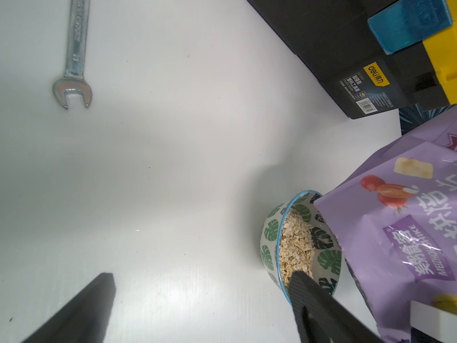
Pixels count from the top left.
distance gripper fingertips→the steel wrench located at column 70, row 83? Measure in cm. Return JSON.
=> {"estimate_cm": 16.8}
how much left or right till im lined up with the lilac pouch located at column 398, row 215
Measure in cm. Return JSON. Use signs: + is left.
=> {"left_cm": -17.2}
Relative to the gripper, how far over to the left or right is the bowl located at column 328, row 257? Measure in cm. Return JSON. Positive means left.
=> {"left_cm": -16.0}
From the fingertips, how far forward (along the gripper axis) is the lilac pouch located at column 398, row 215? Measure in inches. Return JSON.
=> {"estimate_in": 2.8}
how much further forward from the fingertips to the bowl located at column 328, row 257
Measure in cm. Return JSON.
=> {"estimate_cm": 10.7}
